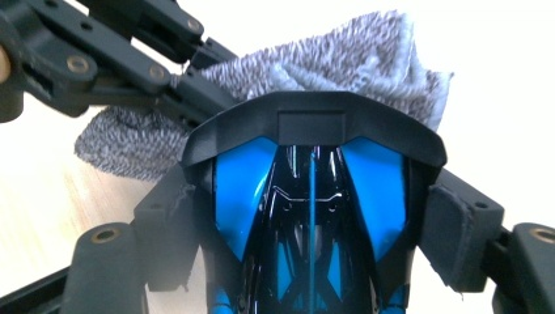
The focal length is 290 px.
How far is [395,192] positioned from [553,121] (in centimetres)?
21.5

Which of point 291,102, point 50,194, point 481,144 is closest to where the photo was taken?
point 291,102

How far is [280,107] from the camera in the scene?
0.069 meters

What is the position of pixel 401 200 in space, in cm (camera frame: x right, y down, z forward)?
(3.3, 1.2, 7.6)

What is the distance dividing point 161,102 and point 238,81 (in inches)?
1.35

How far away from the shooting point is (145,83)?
0.091 meters

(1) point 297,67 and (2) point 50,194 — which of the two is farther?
(2) point 50,194

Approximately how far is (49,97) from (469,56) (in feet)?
0.930

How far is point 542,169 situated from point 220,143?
0.228m

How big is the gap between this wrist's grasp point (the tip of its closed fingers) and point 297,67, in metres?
0.047

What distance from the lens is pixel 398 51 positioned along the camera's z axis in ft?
0.367

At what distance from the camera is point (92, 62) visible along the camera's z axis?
0.275 feet

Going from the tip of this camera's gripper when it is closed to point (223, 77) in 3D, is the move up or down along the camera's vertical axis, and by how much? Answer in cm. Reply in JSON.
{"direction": "up", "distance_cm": 3.9}

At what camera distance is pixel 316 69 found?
0.123 metres

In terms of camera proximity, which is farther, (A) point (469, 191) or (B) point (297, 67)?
(B) point (297, 67)

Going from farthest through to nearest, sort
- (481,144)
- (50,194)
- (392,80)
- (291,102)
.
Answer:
(50,194)
(481,144)
(392,80)
(291,102)

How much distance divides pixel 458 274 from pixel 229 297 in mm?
56

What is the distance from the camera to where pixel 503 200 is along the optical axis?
186 millimetres

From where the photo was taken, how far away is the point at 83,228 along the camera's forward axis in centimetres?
21.1

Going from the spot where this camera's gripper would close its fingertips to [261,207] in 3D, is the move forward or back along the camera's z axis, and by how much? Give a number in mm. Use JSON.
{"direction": "back", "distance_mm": 37}

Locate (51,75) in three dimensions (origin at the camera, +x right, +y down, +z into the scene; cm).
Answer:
(-6.3, -2.3, 7.9)

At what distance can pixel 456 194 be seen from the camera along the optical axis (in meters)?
0.069

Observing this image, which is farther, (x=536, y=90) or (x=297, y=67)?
(x=536, y=90)

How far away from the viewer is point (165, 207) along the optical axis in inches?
2.46

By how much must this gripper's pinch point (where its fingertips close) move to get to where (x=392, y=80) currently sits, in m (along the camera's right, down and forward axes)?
(0.037, -0.037, 0.002)

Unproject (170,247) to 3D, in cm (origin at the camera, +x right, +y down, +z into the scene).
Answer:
(-2.5, 2.1, 6.6)

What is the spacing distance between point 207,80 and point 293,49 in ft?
0.132
